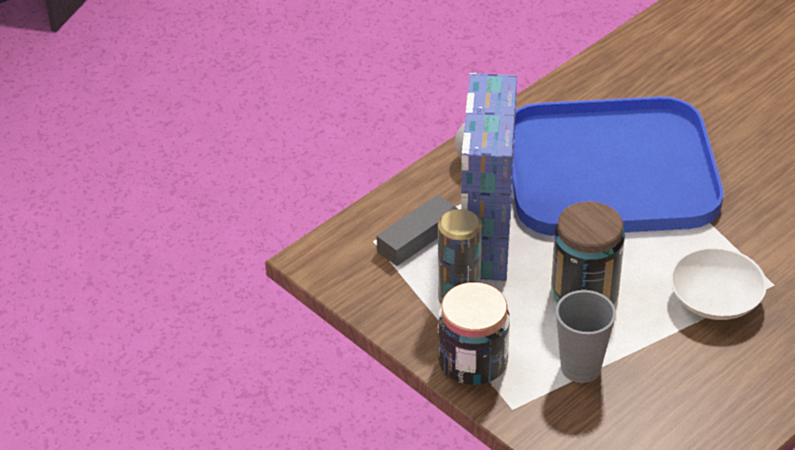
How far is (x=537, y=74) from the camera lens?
378.8 cm

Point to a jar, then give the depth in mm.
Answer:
(473, 334), 2033 mm

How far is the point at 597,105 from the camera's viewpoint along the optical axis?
2.442 metres

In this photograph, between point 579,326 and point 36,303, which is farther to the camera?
point 36,303

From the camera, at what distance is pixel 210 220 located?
3.474 metres

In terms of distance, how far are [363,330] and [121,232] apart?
139.0 centimetres

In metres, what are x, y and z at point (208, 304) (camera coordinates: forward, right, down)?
(3.311, -0.357, 0.150)

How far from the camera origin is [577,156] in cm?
238.5

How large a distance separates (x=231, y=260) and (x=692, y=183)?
1.278m

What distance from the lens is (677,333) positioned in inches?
84.79

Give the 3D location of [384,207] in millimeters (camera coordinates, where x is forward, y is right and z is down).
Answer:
(2323, -17, -23)

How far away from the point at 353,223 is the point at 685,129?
0.488 meters

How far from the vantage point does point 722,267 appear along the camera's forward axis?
2216 mm

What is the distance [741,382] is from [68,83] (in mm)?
2090

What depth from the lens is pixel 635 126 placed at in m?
2.428

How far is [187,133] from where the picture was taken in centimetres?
366.5

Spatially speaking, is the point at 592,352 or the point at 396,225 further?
the point at 396,225

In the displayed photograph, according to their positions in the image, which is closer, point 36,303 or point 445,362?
point 445,362

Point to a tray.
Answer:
(616,162)
